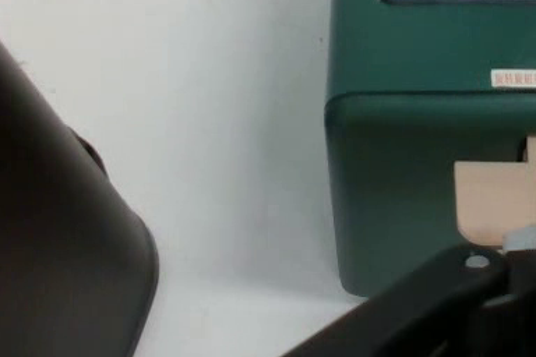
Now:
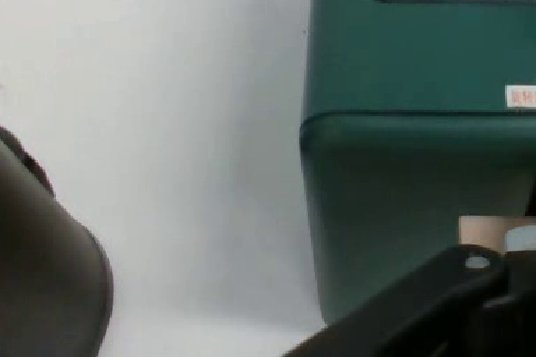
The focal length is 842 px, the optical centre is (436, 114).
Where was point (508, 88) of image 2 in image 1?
[493, 71]
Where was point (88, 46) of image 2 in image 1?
[130, 56]
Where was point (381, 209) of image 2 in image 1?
[392, 176]
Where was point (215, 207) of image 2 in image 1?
[246, 193]
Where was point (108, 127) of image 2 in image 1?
[150, 126]
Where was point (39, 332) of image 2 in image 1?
[102, 295]
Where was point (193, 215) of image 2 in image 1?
[227, 201]
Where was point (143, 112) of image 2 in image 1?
[180, 112]
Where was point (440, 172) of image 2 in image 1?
[439, 141]
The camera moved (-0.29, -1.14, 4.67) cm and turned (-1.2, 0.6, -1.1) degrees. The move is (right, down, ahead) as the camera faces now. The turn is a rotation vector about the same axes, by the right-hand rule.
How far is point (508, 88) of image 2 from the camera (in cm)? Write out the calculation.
Same point in image 1: (493, 71)
Lens distortion: small
Without the rotation = (493, 71) rotated by (1.2, -0.6, 1.1) degrees = (485, 54)
Parallax in y = 54 − 88 = -34 px
Pixels from centre = 54 − 114 = -60 px
Depth = (focal length × move down − pixels from centre × move ahead) / parallax = (842 × (-1.14) − (-60) × 4.67) / (-34) = (-959.88 − (-280.2)) / (-34) = -679.68 / (-34) = 20.0 cm
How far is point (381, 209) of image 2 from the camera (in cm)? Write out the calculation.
Same point in image 1: (392, 176)
Lens distortion: small
Without the rotation = (392, 176) rotated by (1.2, -0.6, 1.1) degrees = (382, 157)
Parallax in y = 157 − 209 = -52 px
Pixels from centre = 157 − 114 = 43 px
Depth = (focal length × move down − pixels from centre × move ahead) / parallax = (842 × (-1.14) − 43 × 4.67) / (-52) = (-959.88 − 200.81) / (-52) = -1160.69 / (-52) = 22.3 cm
